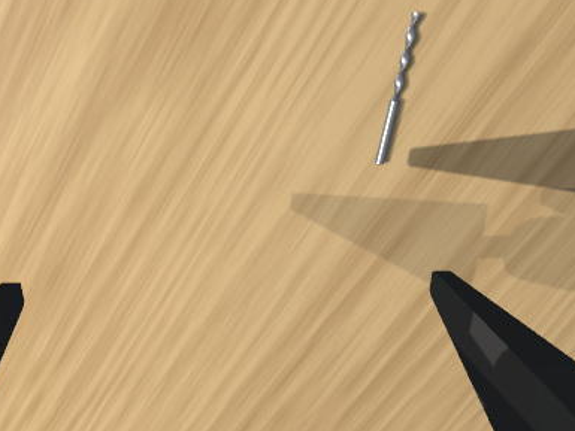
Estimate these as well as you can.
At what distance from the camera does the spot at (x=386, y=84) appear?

Looks like 20.7 cm.

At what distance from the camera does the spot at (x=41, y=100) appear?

Looks like 19.5 cm.

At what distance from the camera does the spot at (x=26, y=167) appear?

Looks like 20.5 cm.

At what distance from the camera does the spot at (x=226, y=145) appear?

Looks like 21.0 cm.

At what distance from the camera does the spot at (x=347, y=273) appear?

Looks like 23.8 cm.

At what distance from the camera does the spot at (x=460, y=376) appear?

Looks like 26.7 cm.

